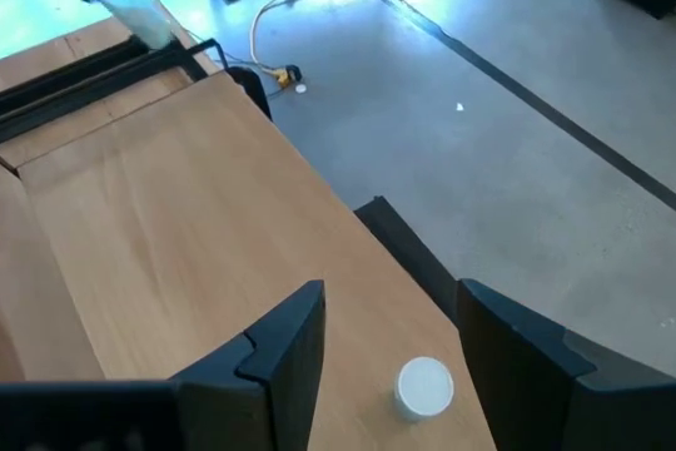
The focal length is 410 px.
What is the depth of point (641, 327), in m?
1.290
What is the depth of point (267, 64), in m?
1.961
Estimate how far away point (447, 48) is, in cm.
200.3
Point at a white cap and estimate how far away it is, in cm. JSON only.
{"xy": [423, 382], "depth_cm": 19.1}
